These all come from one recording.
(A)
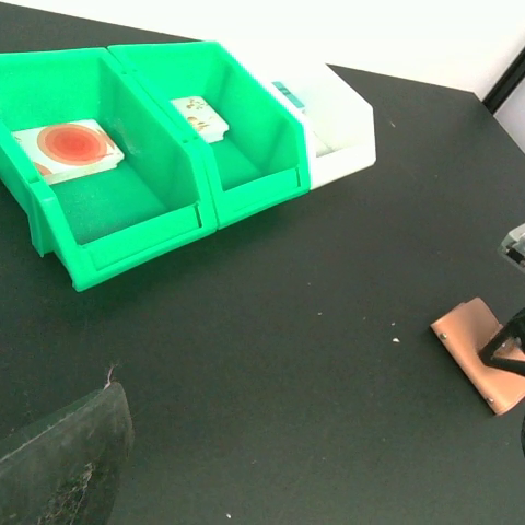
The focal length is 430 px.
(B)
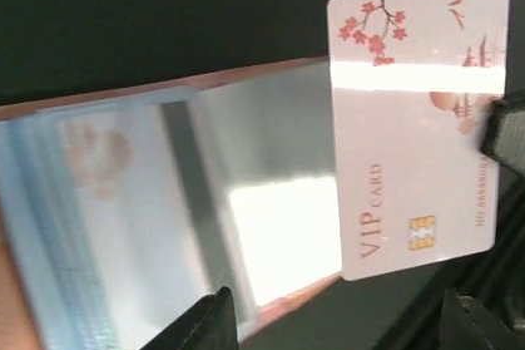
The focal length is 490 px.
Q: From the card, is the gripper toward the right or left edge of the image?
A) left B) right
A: A
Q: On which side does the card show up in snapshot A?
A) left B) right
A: A
